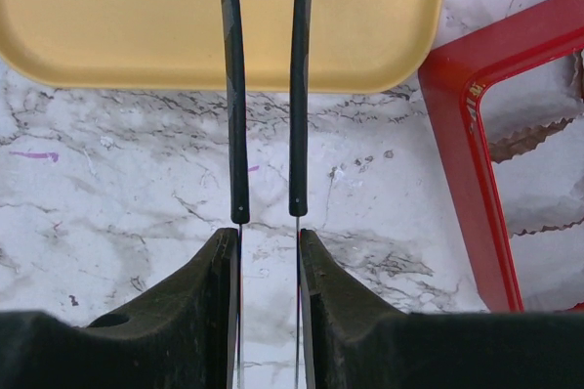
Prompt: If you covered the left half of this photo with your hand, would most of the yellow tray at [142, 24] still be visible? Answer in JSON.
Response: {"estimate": "no"}

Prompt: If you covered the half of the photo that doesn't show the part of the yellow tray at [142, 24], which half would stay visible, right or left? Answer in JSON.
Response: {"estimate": "left"}

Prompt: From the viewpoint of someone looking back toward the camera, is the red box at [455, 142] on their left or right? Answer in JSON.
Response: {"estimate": "left"}

